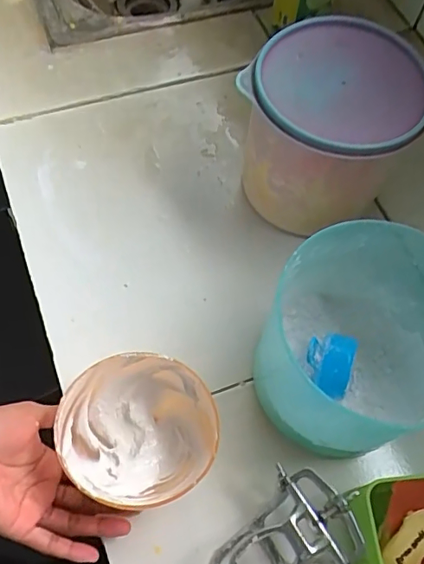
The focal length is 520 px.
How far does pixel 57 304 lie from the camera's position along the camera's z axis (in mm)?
520

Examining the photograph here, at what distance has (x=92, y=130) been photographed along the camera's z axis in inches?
24.97

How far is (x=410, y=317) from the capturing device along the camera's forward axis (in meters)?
0.48

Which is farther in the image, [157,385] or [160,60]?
[160,60]

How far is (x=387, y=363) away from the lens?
1.641 feet

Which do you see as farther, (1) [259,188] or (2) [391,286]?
(1) [259,188]

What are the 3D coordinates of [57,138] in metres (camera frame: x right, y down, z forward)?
(-0.186, -0.172, 0.624)

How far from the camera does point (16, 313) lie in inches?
54.97

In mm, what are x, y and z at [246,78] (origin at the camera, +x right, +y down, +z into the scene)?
(32, -189, 486)

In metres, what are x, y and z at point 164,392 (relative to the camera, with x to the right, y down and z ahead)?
(-0.042, 0.098, 0.457)

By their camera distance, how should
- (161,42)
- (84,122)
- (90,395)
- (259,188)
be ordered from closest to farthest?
(90,395) < (259,188) < (84,122) < (161,42)

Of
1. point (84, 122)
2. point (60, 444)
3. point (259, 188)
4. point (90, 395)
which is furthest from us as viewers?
point (84, 122)

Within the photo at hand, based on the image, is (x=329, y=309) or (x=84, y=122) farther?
(x=84, y=122)

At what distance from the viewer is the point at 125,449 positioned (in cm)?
44.5

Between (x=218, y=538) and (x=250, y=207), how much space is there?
35.6 centimetres

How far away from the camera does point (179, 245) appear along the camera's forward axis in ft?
1.89

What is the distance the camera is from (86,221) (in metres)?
0.57

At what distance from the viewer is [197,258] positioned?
570mm

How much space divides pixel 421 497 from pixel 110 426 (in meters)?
0.26

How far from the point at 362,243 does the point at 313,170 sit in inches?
3.48

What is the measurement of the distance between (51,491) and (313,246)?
29.1 cm

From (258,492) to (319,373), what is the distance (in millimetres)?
120

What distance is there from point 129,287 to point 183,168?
170 millimetres
